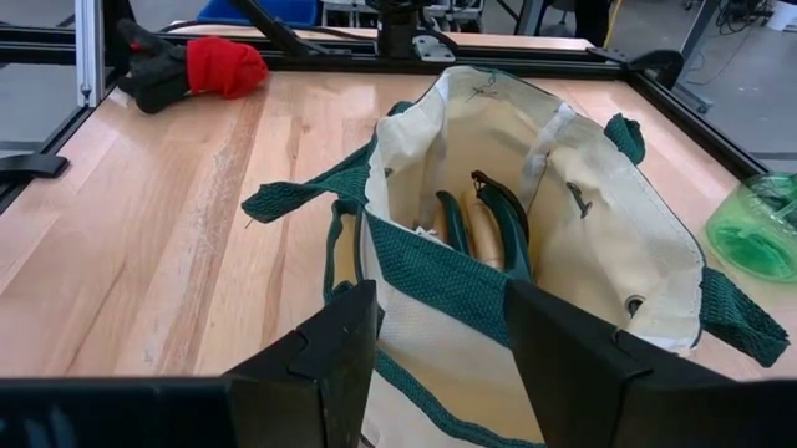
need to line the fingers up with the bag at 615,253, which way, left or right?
right
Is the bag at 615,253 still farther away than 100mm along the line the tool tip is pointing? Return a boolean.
false
